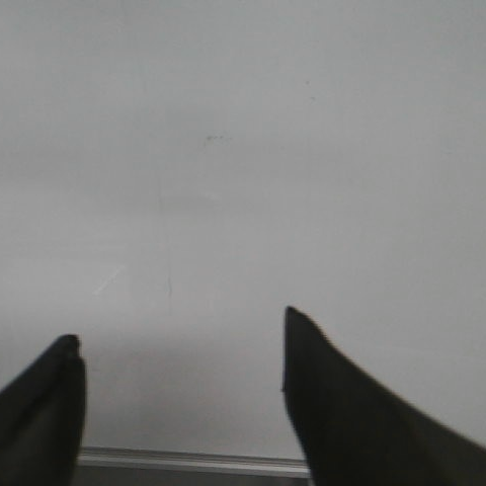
Work out how the tool tip must move in its own frame to touch the whiteboard seen at (137, 176). Answer in a sentence. My fingers reach the whiteboard seen at (137, 176) once I move 1 in to the left, 0 in up and 7 in forward.
